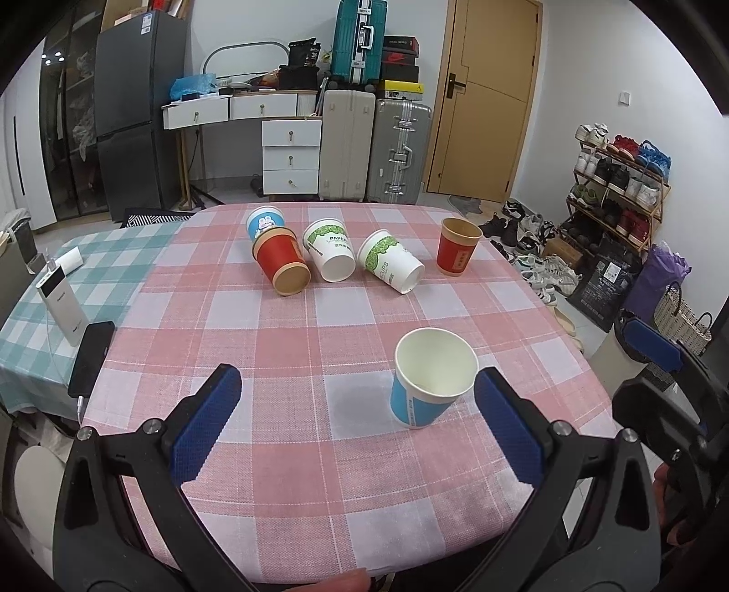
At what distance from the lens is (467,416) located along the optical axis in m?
0.273

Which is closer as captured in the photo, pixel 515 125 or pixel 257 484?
pixel 257 484

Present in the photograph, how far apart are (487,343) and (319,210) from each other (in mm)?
485

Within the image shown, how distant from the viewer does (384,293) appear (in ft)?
1.417

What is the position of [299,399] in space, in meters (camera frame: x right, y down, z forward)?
(-0.061, 0.119, 0.276)

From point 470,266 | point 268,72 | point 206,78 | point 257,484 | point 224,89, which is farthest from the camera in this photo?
point 268,72

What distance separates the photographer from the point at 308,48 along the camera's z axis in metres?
1.186

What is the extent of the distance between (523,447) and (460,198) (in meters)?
2.674

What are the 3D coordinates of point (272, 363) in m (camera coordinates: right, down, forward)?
(-0.099, 0.090, 0.308)

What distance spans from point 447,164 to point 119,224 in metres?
2.738

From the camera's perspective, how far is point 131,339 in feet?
0.957

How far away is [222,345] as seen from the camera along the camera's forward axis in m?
0.317

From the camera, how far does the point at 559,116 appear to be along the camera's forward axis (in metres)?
1.665

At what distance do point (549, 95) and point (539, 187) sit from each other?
0.969 meters

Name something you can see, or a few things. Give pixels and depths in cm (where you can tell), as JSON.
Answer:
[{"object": "red cup", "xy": [458, 246], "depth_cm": 44.6}, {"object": "blue paper cup", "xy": [431, 380], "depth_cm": 27.0}, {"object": "teal checked cloth", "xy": [91, 269]}, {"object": "black phone", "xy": [91, 360]}, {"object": "shoe rack", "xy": [620, 182]}, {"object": "power bank", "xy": [62, 301]}]

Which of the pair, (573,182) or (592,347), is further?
(573,182)

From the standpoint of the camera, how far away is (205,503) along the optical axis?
0.546ft

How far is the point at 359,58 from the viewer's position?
4.144ft
